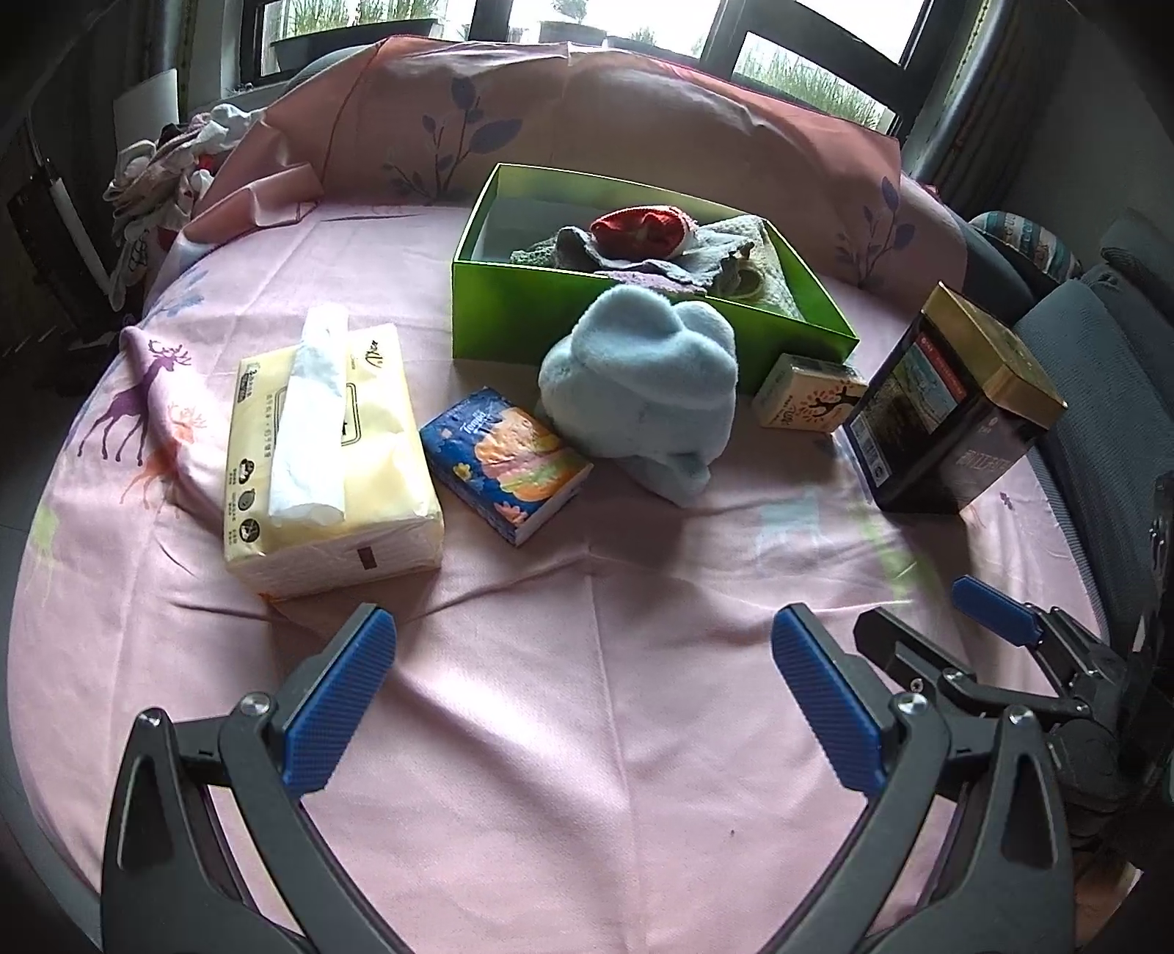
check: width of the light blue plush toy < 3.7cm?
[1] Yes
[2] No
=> [2]
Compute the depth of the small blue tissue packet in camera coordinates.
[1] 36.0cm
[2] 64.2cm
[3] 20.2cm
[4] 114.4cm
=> [3]
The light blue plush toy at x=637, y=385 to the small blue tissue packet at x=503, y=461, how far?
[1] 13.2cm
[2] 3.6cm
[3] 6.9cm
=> [3]
